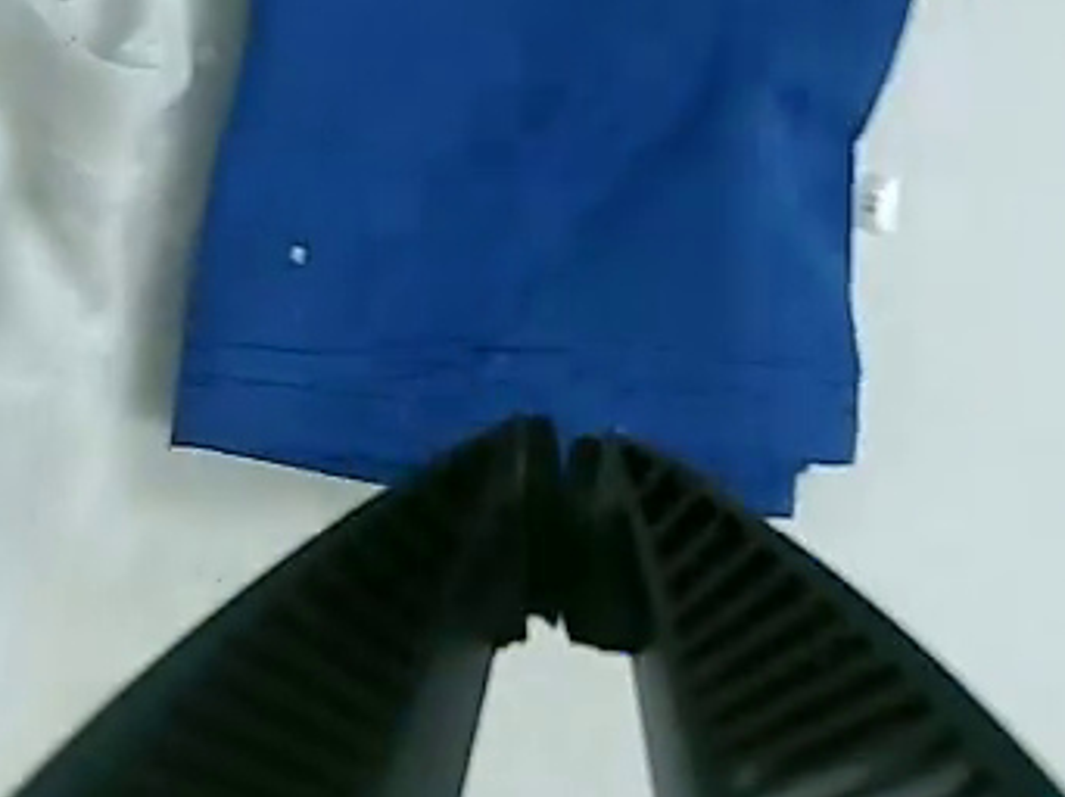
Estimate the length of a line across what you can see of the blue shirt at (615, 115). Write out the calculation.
Actual size: about 13.0 cm
Opposite edges: (245, 47), (854, 159)
Size in the image = sqrt((854 - 245)^2 + (159 - 47)^2) = 619 px
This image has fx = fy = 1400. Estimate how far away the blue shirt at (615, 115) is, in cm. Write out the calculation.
Depth = focal length * actual size / size in the image = 1400 * 13.0 / 619 = 29.4 cm
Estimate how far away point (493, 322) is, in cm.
28.0
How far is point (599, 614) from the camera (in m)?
0.124
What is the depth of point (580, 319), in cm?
28.4
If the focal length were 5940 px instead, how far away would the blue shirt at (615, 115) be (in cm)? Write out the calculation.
Depth = focal length * actual size / size in the image = 5940 * 13.0 / 619 = 124.7 cm
